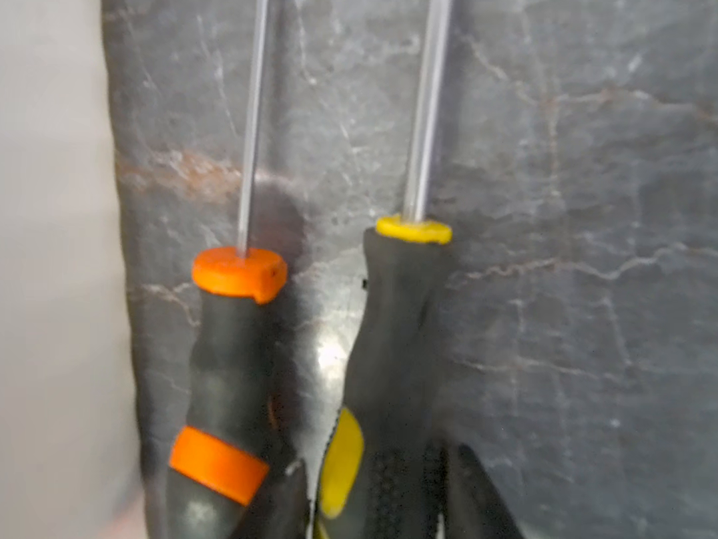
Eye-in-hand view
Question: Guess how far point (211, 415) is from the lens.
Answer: about 3.9 inches

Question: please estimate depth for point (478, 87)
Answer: about 3.2 inches

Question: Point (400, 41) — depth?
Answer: about 3.3 inches

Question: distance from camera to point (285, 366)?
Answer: about 4.4 inches

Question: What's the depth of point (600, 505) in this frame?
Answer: about 3.7 inches

